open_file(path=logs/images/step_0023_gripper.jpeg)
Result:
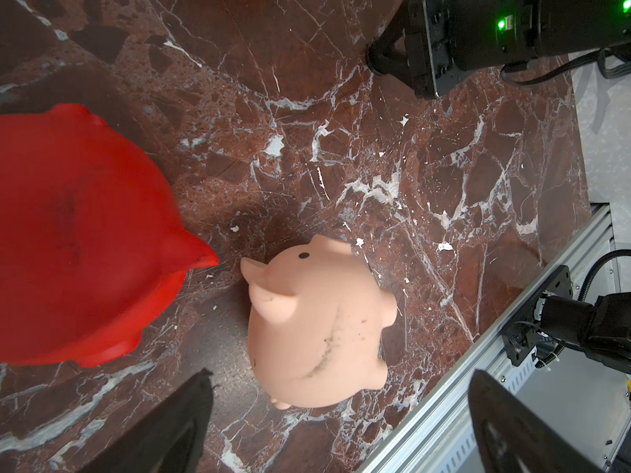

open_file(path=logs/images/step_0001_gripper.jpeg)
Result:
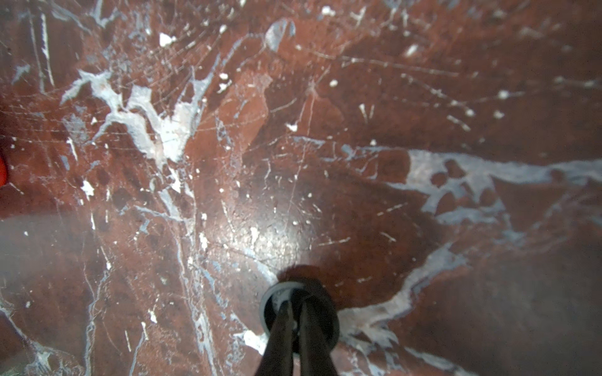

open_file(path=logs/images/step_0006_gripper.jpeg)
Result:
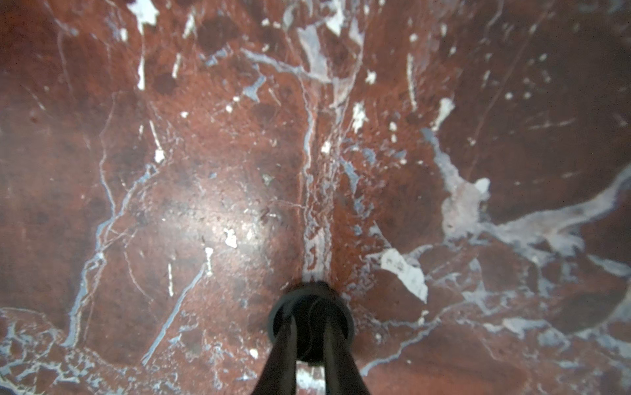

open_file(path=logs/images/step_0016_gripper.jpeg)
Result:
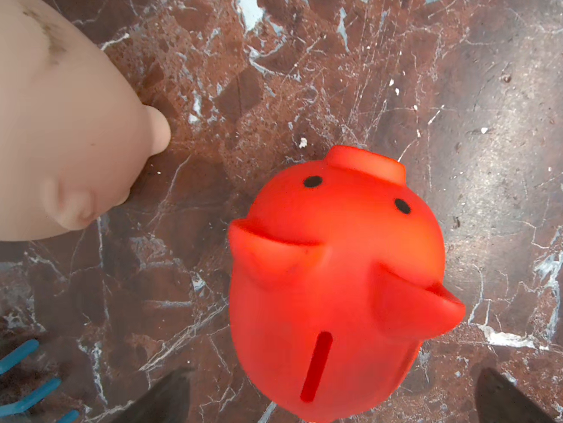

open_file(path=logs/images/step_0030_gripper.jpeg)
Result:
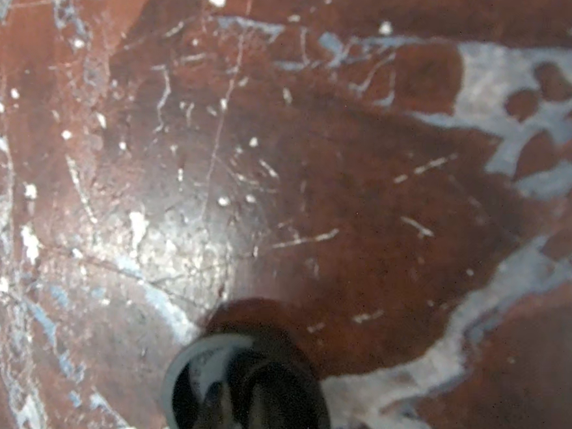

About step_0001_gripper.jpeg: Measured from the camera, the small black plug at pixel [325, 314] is 9 centimeters away.
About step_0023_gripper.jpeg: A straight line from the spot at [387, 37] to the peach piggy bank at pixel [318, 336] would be 25 centimeters long.
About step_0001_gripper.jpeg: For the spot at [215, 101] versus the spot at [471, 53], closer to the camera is the spot at [471, 53].
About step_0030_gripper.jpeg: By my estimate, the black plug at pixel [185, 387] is 10 centimeters from the camera.
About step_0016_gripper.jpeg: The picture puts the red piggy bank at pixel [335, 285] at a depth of 10 centimeters.
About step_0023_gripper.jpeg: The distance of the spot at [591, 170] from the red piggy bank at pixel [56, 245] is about 82 centimeters.
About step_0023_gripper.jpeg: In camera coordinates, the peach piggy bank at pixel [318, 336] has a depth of 17 centimeters.
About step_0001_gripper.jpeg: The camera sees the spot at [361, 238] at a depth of 8 centimeters.
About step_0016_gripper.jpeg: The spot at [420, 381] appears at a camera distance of 20 centimeters.
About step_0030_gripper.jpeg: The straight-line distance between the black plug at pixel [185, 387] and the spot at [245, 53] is 7 centimeters.
